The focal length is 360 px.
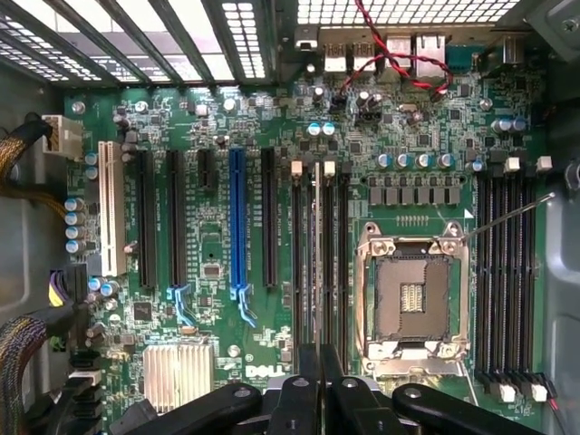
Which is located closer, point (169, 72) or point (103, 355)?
point (169, 72)

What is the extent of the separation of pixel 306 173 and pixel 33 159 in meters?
0.171

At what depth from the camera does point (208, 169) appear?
23.1 cm

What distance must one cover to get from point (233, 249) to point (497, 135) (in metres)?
0.192

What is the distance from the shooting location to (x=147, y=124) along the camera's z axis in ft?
0.775

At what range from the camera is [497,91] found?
0.775 ft

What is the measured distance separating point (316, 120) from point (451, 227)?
115 millimetres

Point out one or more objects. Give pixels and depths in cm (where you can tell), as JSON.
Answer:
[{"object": "open processor socket", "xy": [412, 299], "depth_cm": 24.1}, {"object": "ram", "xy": [316, 263]}]

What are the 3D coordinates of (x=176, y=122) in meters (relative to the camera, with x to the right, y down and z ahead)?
(-0.075, -0.066, 0.237)

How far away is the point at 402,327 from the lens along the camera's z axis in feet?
0.788

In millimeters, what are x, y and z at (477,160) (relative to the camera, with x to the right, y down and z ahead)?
(126, -41, 238)

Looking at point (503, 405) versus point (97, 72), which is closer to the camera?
point (97, 72)

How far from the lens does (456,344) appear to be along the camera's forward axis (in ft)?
0.791

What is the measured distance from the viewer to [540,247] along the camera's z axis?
240mm

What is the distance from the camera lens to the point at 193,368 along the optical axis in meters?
0.237

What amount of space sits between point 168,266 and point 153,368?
0.068 m

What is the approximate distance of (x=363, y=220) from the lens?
0.239 m
